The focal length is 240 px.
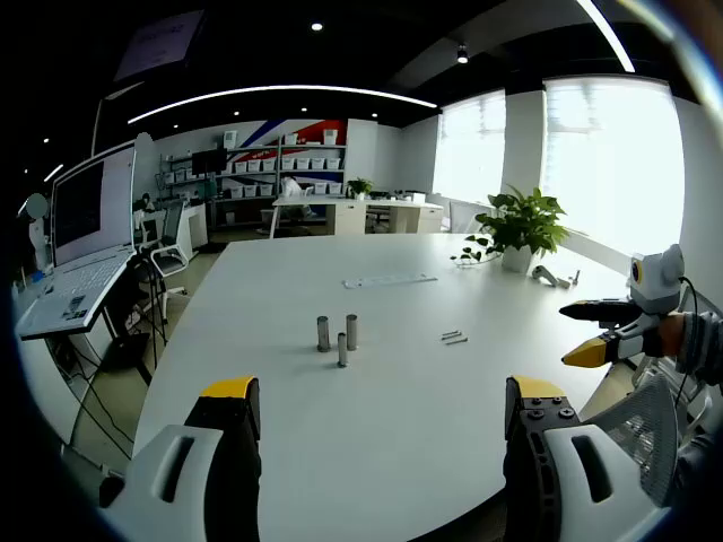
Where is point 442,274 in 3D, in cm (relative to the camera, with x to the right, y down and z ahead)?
(22.1, -0.3, 78.9)

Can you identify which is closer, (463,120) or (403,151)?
(463,120)

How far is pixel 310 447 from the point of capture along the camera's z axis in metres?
0.227

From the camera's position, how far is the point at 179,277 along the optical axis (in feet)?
7.529

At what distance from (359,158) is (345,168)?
1.509ft

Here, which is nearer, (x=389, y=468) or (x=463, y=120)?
(x=389, y=468)

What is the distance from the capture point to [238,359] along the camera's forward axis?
34.8 centimetres

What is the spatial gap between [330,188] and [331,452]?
5.378 metres

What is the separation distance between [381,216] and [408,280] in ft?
13.465

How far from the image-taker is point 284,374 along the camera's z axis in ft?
1.107

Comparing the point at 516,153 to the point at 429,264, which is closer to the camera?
the point at 429,264

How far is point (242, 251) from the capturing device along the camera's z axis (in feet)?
2.923

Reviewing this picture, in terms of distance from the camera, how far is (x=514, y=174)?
2.465m

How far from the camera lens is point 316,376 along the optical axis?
345 millimetres

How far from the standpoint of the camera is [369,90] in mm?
3121

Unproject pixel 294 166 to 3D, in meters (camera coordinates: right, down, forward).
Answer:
(-1.819, -2.411, 4.665)

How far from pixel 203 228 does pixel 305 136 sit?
323.3 cm
